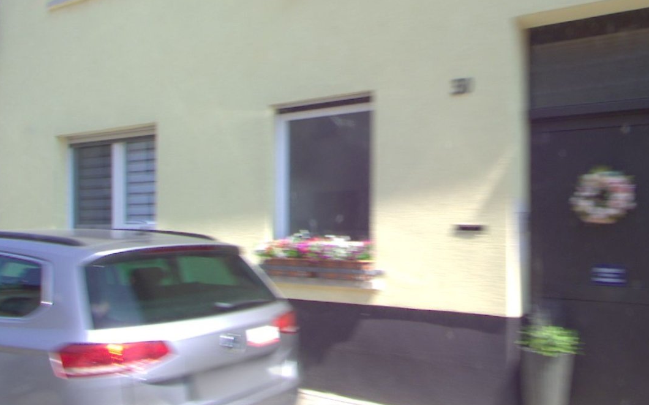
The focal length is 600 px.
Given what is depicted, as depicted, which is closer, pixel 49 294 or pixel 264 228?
pixel 49 294

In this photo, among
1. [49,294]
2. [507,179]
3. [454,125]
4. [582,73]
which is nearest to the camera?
[49,294]

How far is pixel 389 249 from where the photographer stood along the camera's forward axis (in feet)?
16.4

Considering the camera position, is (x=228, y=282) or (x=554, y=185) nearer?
(x=228, y=282)

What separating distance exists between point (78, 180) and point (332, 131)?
3.59m

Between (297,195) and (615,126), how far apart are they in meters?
3.28

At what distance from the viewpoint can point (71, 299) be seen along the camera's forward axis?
3.02 meters

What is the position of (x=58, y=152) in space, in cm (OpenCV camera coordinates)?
(-335, -62, 820)

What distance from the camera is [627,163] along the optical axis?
13.3 ft

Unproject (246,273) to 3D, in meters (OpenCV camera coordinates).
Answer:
(-0.49, 0.44, 3.95)

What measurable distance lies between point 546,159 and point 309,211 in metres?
2.95

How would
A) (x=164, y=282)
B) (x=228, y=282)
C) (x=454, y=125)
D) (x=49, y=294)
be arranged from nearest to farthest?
(x=49, y=294) → (x=164, y=282) → (x=228, y=282) → (x=454, y=125)

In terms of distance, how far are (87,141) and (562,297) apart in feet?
20.4

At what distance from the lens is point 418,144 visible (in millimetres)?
4871

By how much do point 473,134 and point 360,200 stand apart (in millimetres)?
3054

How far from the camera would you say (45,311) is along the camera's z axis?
10.2 ft

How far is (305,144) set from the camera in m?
6.62

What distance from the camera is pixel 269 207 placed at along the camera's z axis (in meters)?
5.91

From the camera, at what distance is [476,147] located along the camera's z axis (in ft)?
14.8

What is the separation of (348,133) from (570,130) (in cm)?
335

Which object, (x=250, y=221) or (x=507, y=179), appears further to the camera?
(x=250, y=221)

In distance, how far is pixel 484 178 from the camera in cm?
448

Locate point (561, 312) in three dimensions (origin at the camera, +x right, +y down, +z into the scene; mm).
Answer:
(1744, 777, 4217)
